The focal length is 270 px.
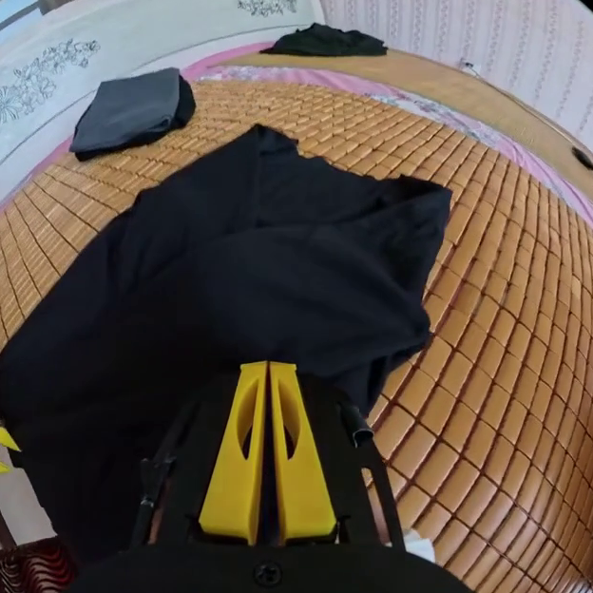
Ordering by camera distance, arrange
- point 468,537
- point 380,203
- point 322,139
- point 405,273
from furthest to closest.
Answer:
point 322,139
point 380,203
point 405,273
point 468,537

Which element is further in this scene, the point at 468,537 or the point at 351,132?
the point at 351,132

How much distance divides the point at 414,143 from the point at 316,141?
173 millimetres

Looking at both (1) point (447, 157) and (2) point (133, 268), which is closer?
(2) point (133, 268)

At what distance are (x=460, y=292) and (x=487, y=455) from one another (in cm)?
16.1

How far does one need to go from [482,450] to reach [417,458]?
64 millimetres

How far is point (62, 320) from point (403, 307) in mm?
355

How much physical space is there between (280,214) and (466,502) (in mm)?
341

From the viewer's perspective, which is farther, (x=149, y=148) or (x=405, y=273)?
(x=149, y=148)

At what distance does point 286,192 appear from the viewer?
0.335 m

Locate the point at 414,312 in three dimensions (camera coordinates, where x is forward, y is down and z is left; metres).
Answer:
(0.221, 0.010, -0.102)

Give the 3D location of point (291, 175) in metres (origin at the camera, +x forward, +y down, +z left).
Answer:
(0.354, -0.166, 0.005)

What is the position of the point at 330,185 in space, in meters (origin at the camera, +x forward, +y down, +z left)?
(0.343, -0.146, -0.045)

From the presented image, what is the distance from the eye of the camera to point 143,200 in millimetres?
307

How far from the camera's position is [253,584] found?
0.029m

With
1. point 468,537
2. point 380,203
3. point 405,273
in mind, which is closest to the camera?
point 468,537

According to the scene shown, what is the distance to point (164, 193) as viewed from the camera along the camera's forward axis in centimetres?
31.0

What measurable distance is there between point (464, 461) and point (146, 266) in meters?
0.355

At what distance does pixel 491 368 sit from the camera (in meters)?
0.212

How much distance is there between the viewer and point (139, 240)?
0.901 feet

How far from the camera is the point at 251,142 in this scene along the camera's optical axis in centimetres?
35.8

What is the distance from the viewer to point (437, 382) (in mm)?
207

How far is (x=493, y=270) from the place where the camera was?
10.73 inches
